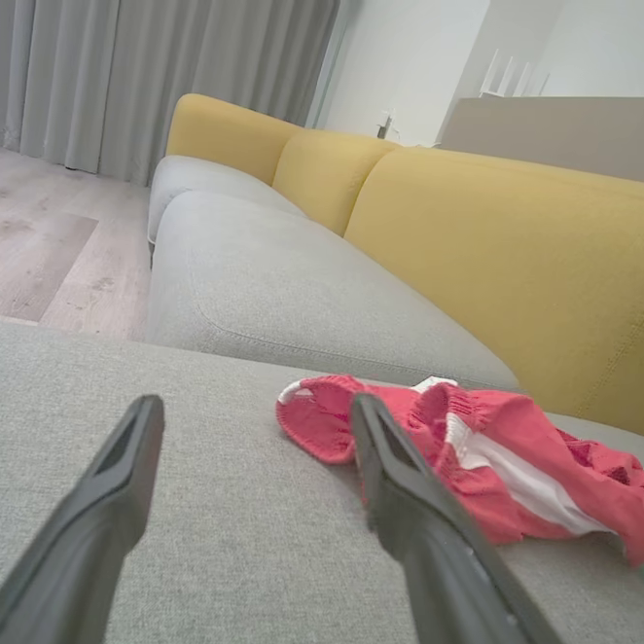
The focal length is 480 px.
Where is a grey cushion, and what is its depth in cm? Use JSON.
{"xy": [268, 293], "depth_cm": 69.1}
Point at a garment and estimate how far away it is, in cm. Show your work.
Pixel: (541, 483)
Opposite edges: (513, 541), (551, 423)
Span in the image = sqrt((551 - 513)^2 + (541 - 423)^2) = 124 px
True span ≈ 7.3 cm
Distance = focal length * true span / span in the image = 480 * 7.3 / 124 = 28.3 cm
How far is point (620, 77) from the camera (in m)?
1.337
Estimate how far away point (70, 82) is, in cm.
302.3
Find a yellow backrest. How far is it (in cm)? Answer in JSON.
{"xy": [619, 280], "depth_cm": 68.5}
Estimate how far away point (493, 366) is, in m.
0.749
